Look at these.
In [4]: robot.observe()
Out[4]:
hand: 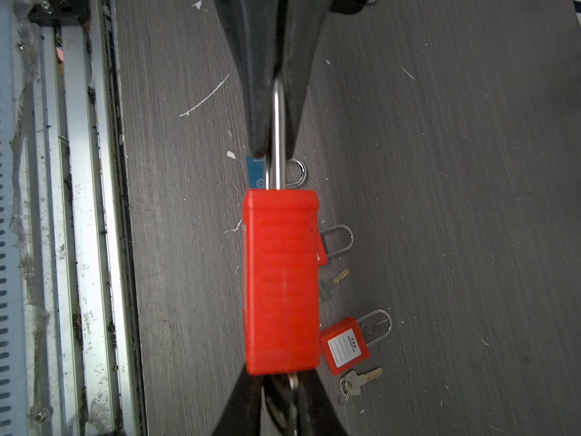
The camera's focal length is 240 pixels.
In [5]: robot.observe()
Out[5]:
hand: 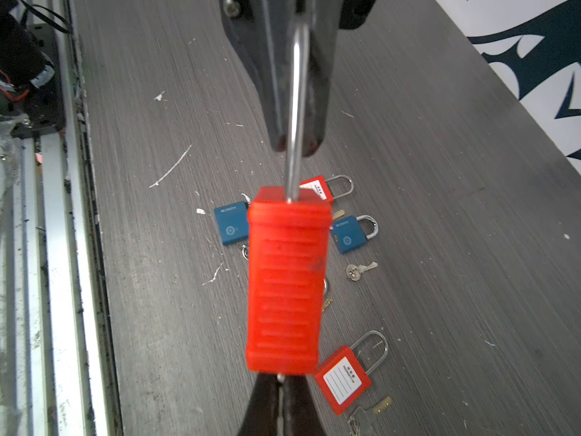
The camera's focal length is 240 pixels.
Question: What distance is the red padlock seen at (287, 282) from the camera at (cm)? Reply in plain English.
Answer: Close to 6.8cm.

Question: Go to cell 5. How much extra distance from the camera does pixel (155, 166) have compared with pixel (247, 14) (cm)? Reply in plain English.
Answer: Estimated 22.1cm.

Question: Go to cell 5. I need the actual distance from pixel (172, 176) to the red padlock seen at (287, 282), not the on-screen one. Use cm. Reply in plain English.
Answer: The distance is about 30.5cm.

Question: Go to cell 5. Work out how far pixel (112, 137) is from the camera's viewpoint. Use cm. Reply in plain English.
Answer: 32.8cm from the camera.

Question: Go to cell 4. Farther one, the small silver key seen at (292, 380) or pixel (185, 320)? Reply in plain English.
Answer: Pixel (185, 320) lies farther out.

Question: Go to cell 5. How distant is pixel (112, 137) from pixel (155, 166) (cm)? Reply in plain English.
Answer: Just about 7.5cm.

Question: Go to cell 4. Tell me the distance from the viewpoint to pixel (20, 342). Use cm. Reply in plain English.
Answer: About 22.0cm from the camera.

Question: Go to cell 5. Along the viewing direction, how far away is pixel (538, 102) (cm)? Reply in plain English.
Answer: It's about 46.6cm away.

